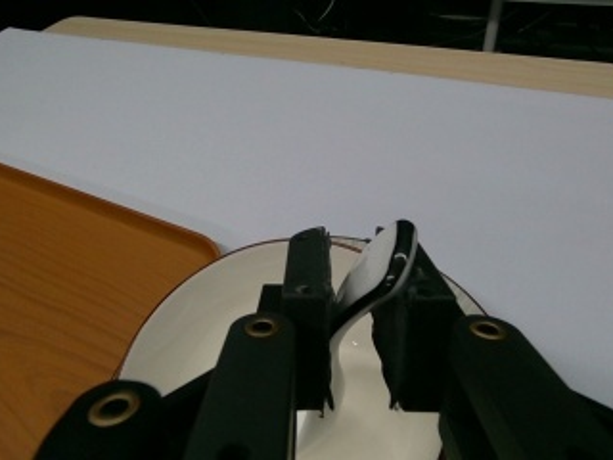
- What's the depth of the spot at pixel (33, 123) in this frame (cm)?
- 42.4 cm
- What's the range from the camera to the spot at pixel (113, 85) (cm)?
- 45.0 cm
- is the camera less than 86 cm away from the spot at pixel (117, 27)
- Yes
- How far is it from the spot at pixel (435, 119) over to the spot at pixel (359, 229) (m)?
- 0.124 m
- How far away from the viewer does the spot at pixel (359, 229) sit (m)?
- 0.267 m
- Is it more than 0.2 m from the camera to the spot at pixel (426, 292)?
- No
